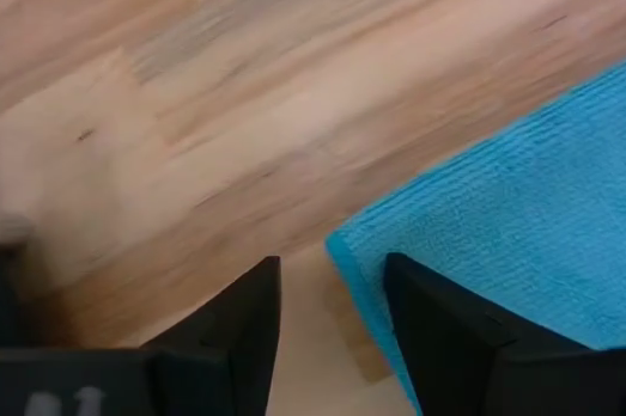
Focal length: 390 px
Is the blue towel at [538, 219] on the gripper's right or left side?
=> Right.
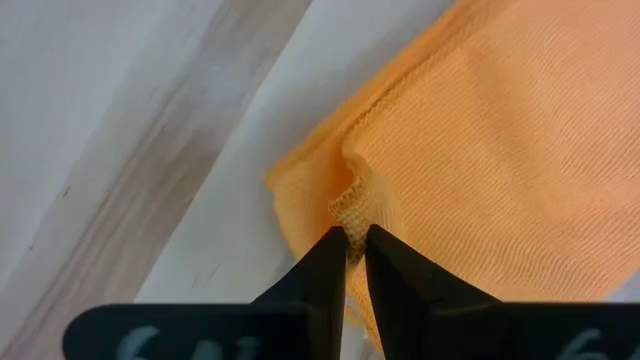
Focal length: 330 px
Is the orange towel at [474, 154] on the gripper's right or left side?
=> Right.
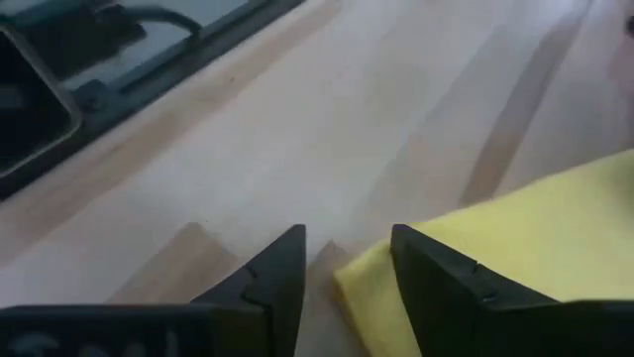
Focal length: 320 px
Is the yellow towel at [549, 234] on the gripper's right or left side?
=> Right.
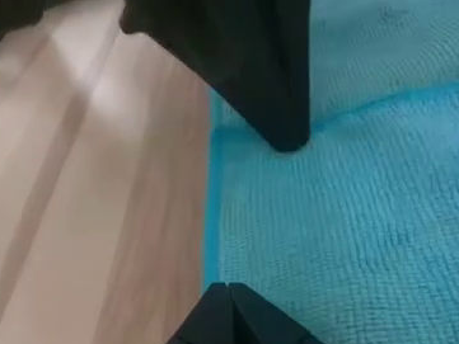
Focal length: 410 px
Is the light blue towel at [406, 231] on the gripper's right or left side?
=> Right.
